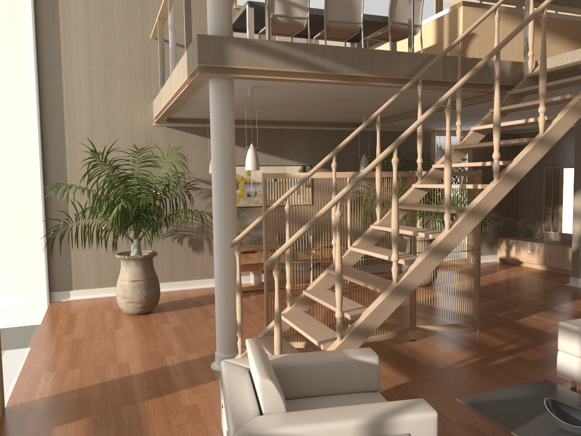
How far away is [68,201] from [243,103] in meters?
2.82

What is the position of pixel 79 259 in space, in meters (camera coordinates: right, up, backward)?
(-2.89, -0.57, -6.87)

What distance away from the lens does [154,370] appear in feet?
13.9

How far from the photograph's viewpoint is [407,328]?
4824mm

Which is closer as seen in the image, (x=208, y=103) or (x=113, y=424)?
(x=113, y=424)

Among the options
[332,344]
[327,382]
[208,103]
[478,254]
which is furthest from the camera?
[208,103]

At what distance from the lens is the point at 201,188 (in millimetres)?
7396

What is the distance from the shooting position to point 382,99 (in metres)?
5.71

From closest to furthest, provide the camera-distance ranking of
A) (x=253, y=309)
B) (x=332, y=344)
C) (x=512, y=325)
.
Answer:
(x=332, y=344)
(x=512, y=325)
(x=253, y=309)

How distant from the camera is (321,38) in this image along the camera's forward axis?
221 inches

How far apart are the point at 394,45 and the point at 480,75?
1393mm

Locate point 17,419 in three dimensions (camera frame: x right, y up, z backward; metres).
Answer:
(-1.84, -1.36, -3.40)

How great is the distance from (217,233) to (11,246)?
5.63ft

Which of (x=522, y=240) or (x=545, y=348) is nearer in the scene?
(x=545, y=348)

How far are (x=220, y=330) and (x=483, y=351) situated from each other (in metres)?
2.38

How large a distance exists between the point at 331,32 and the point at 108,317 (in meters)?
4.12

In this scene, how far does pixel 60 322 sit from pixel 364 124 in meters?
4.08

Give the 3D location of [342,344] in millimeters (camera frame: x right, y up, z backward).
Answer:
(334, -816, -3236)

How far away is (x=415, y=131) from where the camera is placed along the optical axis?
28.3 feet

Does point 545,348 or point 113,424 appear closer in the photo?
point 113,424

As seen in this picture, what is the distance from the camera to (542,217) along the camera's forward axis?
9.01 m

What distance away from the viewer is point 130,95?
6964mm

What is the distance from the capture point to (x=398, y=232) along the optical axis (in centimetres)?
334
